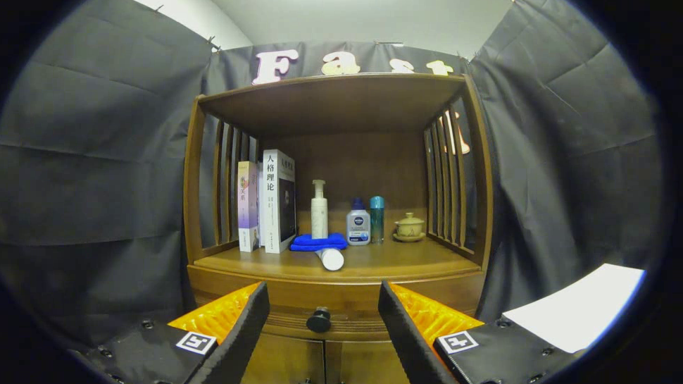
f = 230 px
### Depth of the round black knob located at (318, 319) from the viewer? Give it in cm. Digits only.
31.1

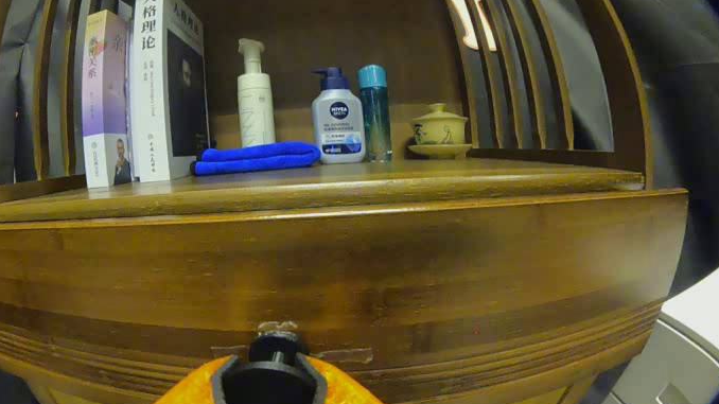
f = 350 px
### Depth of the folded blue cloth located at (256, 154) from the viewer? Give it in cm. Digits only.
35.6

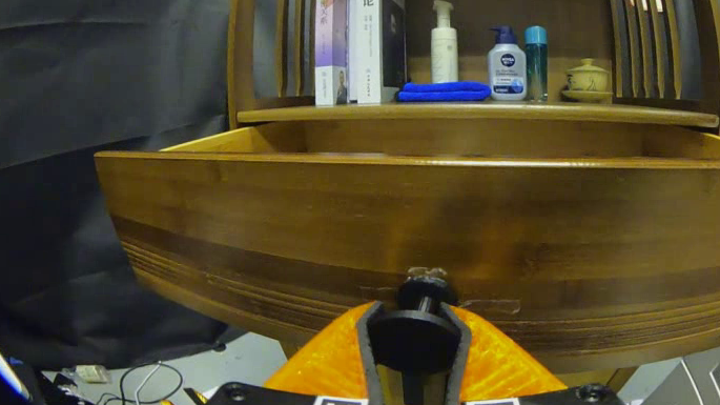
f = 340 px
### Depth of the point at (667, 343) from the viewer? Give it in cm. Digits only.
13.0

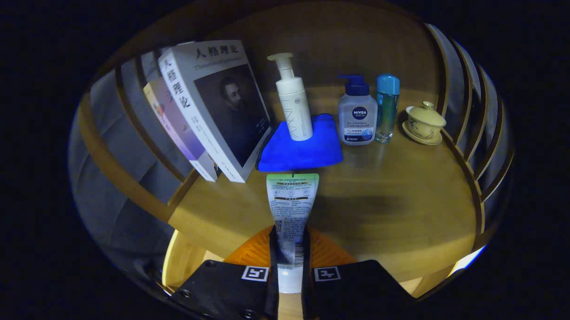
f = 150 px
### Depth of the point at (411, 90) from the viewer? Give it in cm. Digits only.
20.1

